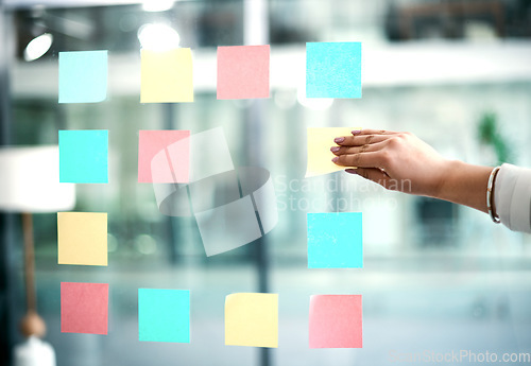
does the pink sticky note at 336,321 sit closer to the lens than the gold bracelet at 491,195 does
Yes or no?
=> No.
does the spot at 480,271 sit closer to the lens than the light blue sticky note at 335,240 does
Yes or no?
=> No.
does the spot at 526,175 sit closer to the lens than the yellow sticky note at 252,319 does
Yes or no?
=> Yes.
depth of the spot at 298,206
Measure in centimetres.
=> It's 89.7 centimetres away.
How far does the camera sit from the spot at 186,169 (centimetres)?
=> Depth: 90.7 centimetres.
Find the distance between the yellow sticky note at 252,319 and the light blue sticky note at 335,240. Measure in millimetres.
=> About 168 millimetres apart.
